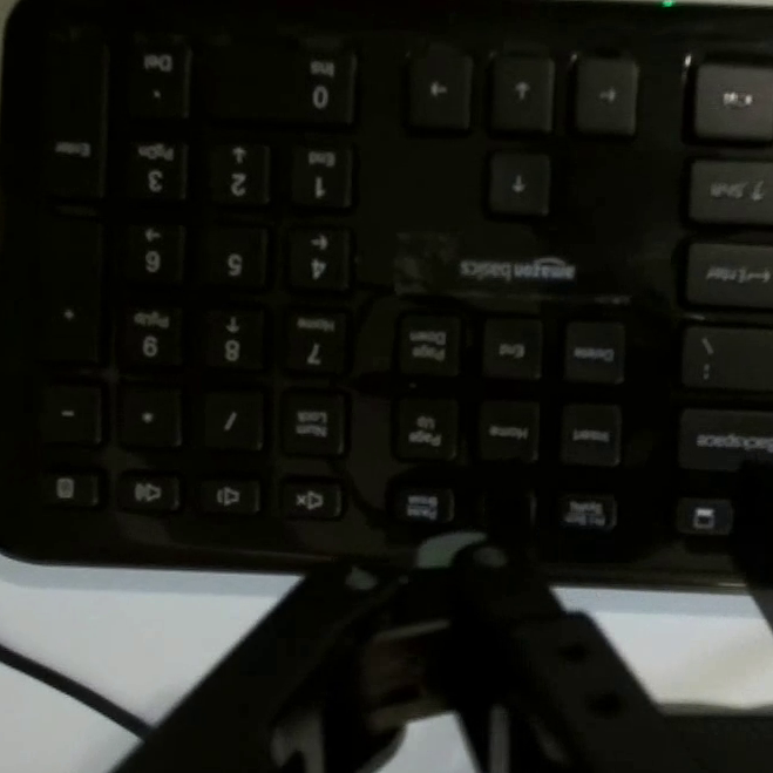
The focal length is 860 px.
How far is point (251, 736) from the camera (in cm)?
8.9
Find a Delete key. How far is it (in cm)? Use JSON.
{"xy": [594, 353], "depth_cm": 19.9}
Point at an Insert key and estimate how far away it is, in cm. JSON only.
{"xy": [591, 435], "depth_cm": 20.0}
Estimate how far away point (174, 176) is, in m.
0.198
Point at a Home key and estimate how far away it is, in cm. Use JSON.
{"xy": [508, 435], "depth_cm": 20.0}
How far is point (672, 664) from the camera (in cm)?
22.6
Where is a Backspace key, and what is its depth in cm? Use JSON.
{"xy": [748, 443], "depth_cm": 19.9}
